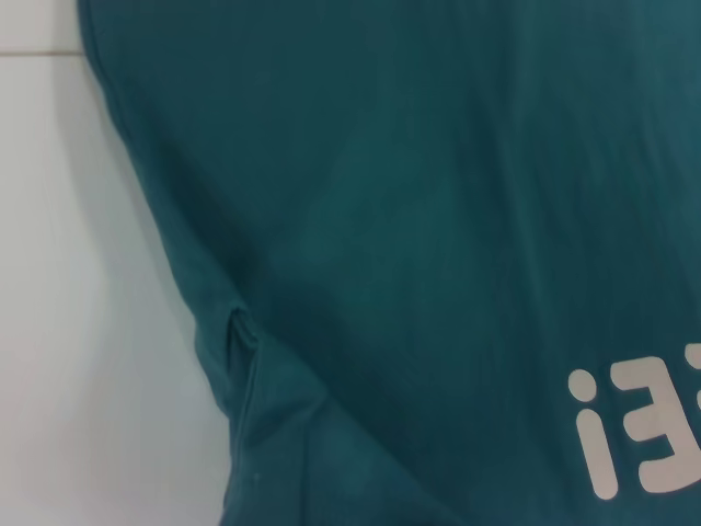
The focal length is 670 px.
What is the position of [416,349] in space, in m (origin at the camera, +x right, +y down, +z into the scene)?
(0.029, 0.032, 0.264)

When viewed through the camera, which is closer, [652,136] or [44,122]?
[44,122]

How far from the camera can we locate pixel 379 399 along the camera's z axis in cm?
25.3

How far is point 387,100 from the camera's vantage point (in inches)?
11.92

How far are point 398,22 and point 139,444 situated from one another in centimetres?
22.1

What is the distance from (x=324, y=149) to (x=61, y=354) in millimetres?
131

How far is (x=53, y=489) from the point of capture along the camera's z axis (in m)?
0.220

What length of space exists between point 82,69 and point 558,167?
21.2 centimetres

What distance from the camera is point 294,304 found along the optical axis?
0.842ft

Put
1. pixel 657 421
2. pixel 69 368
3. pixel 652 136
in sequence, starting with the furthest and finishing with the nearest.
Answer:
1. pixel 652 136
2. pixel 657 421
3. pixel 69 368

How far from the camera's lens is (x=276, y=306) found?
25.4 cm

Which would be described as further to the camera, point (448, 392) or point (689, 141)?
point (689, 141)

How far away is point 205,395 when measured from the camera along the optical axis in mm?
241

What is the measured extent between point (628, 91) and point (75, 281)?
0.276 meters

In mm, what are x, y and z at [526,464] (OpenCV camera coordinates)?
(70, 76, 259)

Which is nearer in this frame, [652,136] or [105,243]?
[105,243]

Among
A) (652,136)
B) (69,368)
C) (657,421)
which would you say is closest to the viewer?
(69,368)

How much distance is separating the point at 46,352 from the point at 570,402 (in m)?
0.200

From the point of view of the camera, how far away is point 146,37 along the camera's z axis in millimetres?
284

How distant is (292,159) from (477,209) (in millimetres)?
83

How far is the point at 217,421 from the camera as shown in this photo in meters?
0.239

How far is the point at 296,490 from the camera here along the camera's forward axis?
0.227m

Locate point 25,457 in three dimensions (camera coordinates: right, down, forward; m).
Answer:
(-0.104, 0.062, 0.221)
